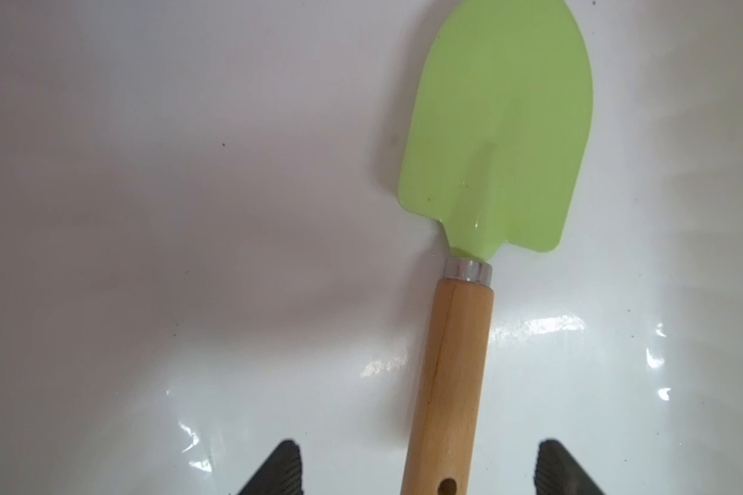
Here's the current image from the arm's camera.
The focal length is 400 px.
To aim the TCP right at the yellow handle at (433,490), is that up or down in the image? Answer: down
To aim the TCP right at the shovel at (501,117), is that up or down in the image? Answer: up
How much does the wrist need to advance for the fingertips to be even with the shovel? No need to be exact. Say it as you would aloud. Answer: nine centimetres
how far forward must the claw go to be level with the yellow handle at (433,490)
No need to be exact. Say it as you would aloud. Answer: two centimetres
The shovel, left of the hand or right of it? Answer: right
